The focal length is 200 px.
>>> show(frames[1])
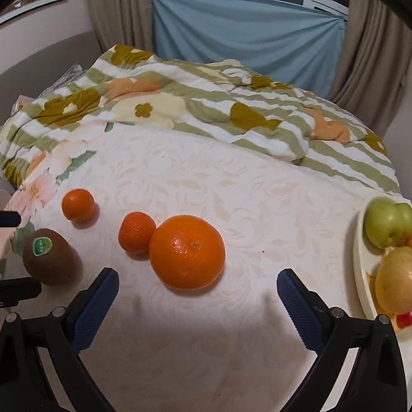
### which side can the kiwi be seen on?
left

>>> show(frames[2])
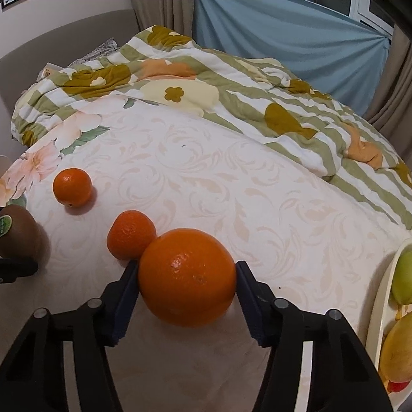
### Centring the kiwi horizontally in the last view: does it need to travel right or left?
right

